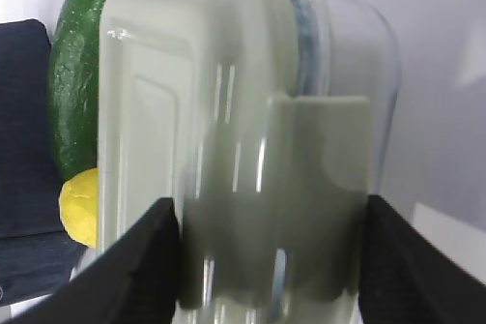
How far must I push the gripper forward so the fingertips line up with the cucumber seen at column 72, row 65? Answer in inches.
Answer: Around 6.9 inches
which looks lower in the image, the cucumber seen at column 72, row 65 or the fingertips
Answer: The fingertips
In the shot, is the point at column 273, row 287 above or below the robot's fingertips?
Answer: Below
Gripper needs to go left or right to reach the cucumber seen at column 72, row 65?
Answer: Left
